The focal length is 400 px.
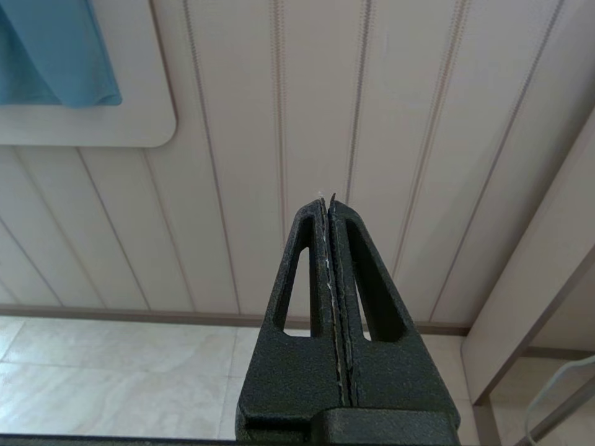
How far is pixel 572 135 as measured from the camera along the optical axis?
55.8cm

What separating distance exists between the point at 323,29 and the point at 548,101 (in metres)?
0.306

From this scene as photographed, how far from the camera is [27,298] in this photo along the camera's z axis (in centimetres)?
102.8

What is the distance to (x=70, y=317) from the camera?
1.109 metres

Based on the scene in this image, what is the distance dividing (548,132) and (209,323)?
87.2 cm

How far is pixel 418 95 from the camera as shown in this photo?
0.532m

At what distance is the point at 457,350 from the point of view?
39.68 inches

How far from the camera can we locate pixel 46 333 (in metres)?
1.094

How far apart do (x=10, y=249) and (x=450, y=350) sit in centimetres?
105.7

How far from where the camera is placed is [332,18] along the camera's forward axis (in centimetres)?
47.5

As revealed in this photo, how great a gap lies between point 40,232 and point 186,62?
53.2 centimetres

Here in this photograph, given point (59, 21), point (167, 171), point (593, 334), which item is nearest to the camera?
point (59, 21)

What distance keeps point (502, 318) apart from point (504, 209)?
0.234 metres

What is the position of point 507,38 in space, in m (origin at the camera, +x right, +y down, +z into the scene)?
(0.246, -0.218, 0.477)

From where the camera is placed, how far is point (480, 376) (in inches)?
34.32

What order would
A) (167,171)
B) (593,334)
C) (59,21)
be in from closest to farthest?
1. (59,21)
2. (167,171)
3. (593,334)

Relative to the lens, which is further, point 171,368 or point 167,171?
point 171,368

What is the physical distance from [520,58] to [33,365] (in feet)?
4.073

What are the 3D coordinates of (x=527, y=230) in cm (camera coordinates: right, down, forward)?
(38.4, 1.2, 67.7)

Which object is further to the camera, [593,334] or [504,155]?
[593,334]

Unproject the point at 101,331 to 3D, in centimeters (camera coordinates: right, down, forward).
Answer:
(-53.8, 29.8, 108.7)

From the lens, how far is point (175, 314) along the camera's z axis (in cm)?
104.4

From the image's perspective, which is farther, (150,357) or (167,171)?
(150,357)
